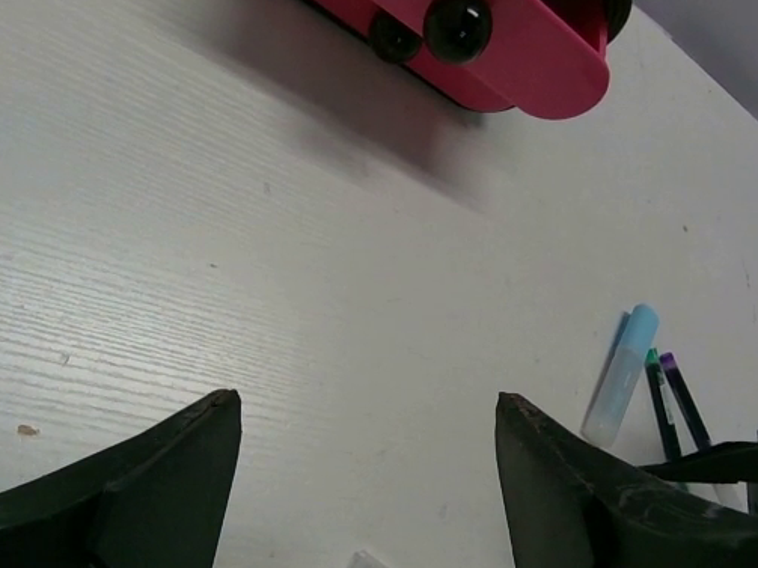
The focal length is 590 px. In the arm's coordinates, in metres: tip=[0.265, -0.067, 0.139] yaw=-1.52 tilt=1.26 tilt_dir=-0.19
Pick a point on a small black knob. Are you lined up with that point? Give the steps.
Small black knob: pixel (460, 15)
Where the gripper would land if lowered vertically: (195, 450)
Gap right in the picture ≈ 0.060 m
Gap up in the picture ≈ 0.178 m
Picture right, in the arm's axes = (cos(yaw), sin(yaw)) = (cos(-1.52), sin(-1.52)) = (0.051, -0.999)
Picture up, in the arm's axes = (-sin(yaw), cos(yaw)) = (0.999, 0.051)
Move = gap right · picture right + gap up · picture up = 0.060 · (0.051, -0.999) + 0.178 · (0.999, 0.051) = (0.181, -0.051) m
New position = tip + move = (0.265, -0.067) + (0.181, -0.051) = (0.446, -0.118) m
Distance to move = √(0.181² + (-0.051)²) = 0.188 m
Lined up (within 0.02 m)? 0.188 ≥ 0.02, so no
